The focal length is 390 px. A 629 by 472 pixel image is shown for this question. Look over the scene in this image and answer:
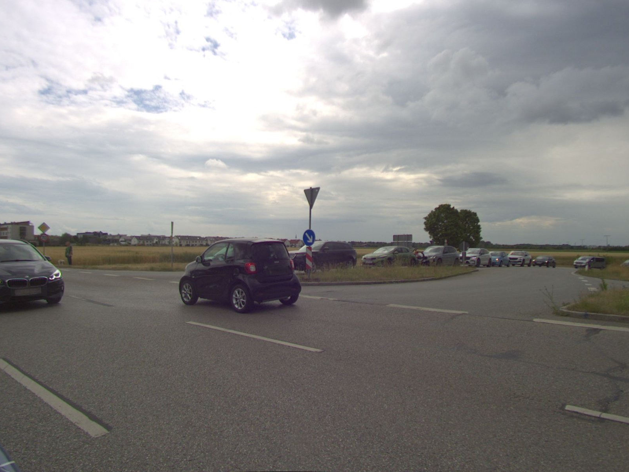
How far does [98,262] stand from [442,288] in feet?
82.0

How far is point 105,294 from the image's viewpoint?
1131 cm

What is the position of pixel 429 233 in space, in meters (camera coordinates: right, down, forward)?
(17.52, -0.38, 61.23)

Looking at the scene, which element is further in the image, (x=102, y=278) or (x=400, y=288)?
(x=102, y=278)

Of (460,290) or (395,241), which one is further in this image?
(395,241)

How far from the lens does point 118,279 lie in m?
16.1

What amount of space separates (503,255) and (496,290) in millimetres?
28172

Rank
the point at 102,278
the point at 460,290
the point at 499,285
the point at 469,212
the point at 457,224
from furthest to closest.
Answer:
the point at 469,212 → the point at 457,224 → the point at 102,278 → the point at 499,285 → the point at 460,290

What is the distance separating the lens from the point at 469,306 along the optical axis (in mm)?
8724

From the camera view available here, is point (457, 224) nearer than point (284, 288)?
No

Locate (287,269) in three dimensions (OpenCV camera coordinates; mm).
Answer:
(-526, 623, 7444)

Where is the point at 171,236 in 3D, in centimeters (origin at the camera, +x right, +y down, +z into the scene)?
(-842, 3, 2258)

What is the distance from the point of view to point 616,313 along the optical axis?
7172 millimetres

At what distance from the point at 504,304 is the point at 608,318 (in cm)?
203

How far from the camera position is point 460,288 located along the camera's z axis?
509 inches

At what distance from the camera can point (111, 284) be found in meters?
14.2

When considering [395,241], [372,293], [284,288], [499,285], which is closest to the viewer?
[284,288]

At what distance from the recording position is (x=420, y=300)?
982 cm

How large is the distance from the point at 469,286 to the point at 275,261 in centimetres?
911

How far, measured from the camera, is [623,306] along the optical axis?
24.4 ft

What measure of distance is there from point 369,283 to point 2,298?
1057 cm

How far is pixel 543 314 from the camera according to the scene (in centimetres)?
772

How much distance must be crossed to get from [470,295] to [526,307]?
210cm
